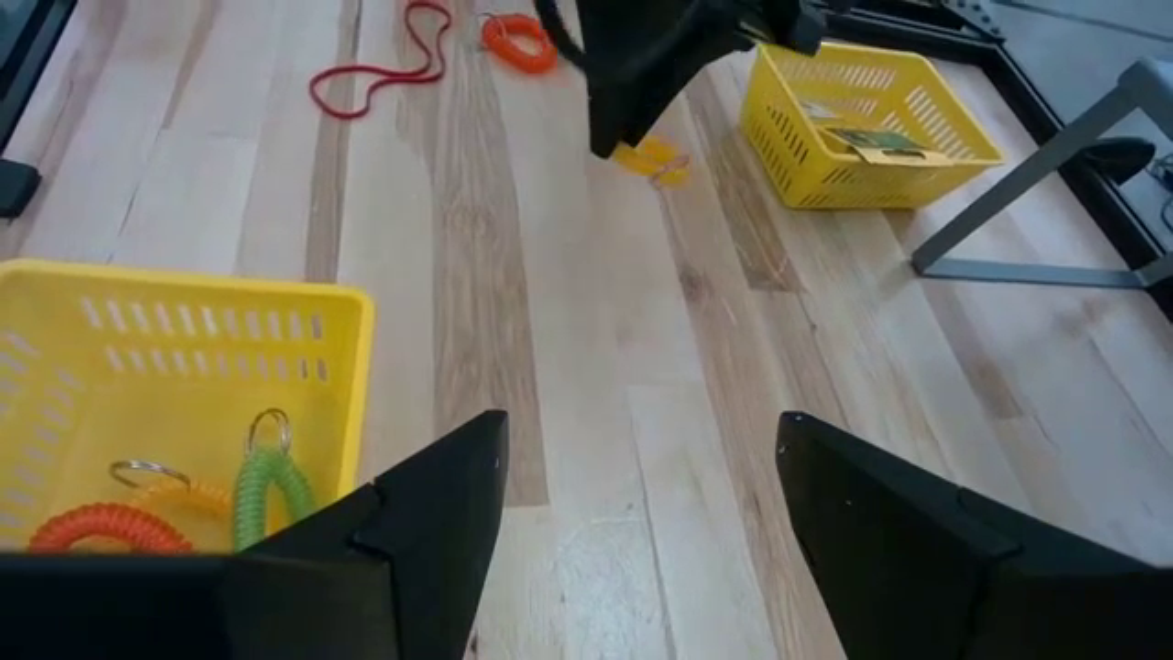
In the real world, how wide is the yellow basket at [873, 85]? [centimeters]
About 16.0 centimeters.
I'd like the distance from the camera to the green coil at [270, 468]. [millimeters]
About 206 millimeters.
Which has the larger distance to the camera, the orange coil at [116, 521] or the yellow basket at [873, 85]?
The yellow basket.
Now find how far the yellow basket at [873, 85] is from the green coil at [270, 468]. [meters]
About 0.463 meters.
